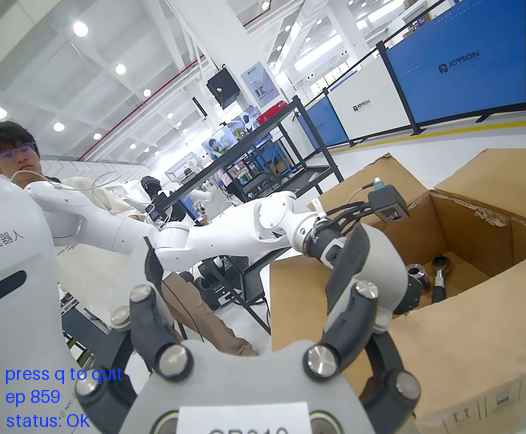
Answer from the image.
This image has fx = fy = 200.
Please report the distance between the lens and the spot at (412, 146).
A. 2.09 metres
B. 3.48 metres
A.
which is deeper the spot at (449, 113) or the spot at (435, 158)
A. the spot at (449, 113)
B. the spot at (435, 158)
A.
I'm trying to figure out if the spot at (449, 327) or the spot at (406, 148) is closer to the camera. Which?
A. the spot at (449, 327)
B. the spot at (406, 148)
A.
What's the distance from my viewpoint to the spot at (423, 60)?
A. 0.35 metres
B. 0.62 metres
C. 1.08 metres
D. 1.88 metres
D.
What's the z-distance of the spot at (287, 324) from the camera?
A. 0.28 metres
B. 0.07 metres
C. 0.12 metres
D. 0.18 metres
A.
